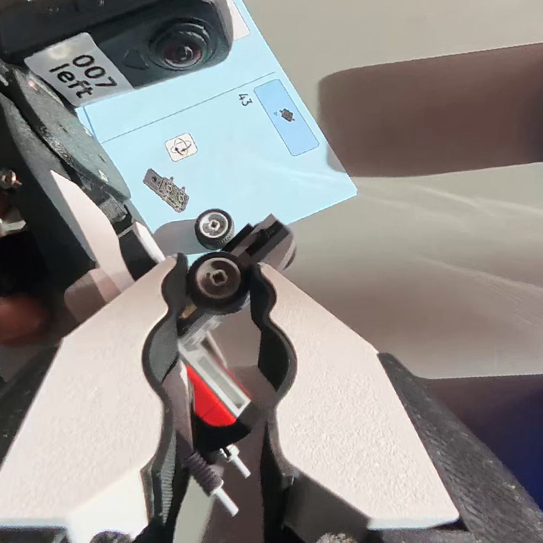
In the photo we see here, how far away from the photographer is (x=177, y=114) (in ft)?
0.89

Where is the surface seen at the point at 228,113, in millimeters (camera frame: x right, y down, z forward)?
(-27, -93, 270)

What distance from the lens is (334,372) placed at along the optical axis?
0.298 ft

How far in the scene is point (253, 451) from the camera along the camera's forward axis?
0.20 metres

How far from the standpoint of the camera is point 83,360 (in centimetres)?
8.7

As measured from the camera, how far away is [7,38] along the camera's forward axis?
0.17m

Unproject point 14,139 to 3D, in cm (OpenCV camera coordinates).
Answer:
(-8.1, -4.1, 13.4)

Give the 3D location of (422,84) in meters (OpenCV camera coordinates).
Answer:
(0.085, -0.106, 0.278)

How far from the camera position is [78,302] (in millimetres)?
129

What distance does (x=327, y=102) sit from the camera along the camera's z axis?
274 millimetres

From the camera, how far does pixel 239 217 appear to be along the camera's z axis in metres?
0.24

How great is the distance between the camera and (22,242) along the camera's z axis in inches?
5.60
